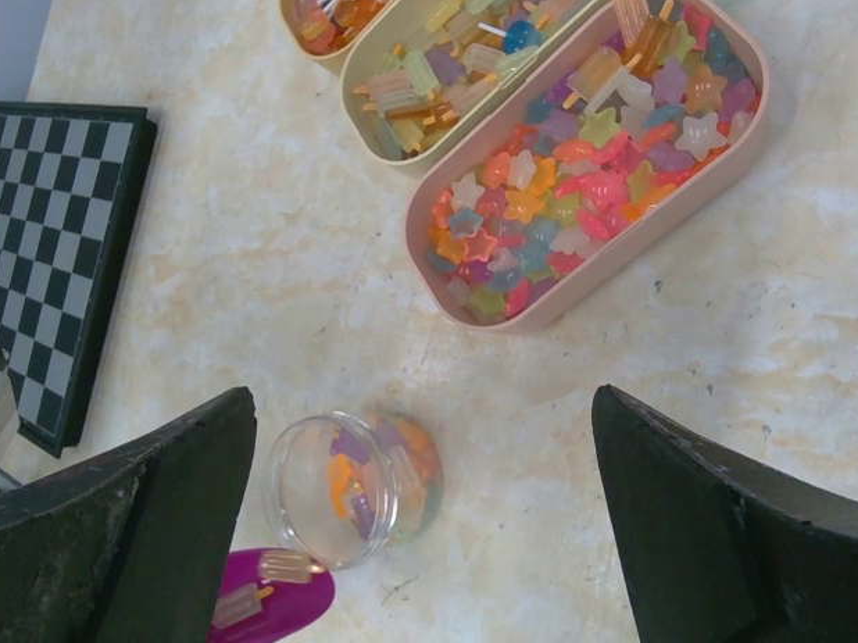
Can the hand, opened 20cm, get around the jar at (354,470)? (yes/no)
Yes
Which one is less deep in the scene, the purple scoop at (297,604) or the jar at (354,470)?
The purple scoop
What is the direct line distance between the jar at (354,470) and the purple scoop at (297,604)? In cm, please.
Approx. 7.4cm
